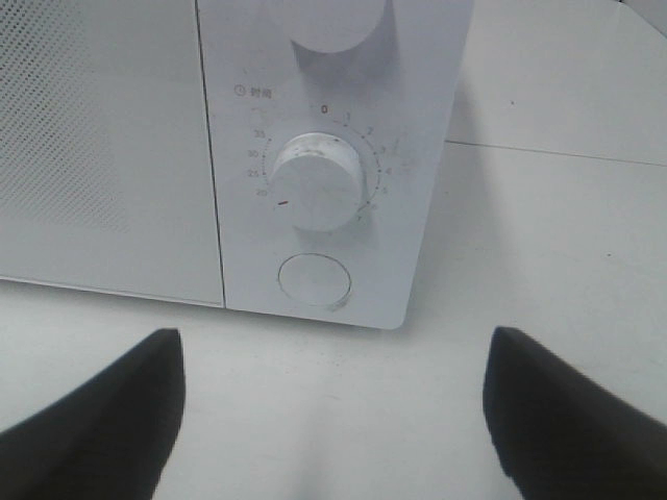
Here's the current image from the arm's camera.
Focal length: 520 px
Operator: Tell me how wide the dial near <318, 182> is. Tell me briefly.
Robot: Something like 0.037 metres.
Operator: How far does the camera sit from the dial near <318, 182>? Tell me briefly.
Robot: The depth is 0.199 metres.
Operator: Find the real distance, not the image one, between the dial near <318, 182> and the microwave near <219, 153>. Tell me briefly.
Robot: Estimated: 0.047 metres.
